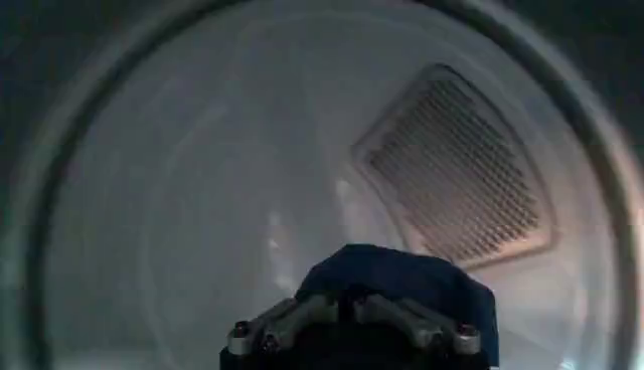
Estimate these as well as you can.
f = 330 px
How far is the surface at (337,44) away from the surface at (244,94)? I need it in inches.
2.9 inches

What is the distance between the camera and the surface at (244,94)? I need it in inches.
9.3 inches

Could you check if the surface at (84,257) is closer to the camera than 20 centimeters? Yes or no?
no

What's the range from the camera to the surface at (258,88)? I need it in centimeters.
23.5 centimeters

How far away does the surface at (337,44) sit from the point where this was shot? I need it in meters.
0.226 meters

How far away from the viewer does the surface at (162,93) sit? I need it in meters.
0.238 meters

